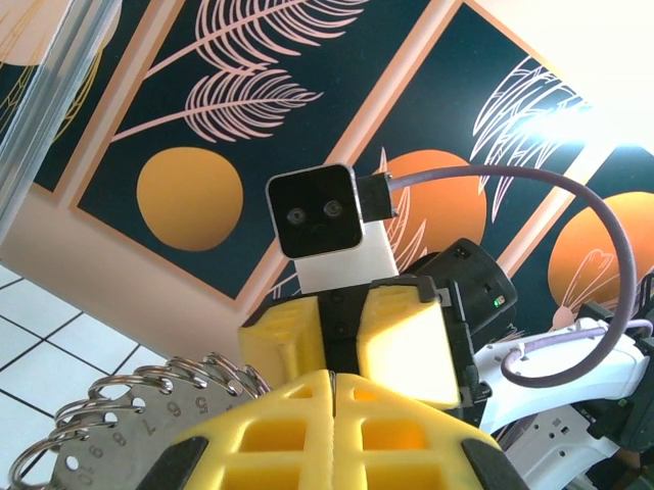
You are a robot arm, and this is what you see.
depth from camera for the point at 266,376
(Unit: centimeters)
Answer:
12.7
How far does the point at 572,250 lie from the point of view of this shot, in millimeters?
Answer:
722
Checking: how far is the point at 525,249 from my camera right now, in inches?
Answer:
28.3
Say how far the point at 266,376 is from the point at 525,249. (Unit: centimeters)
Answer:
70.2
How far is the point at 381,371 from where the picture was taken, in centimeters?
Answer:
11.2
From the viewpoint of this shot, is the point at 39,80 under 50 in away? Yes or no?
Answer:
Yes.
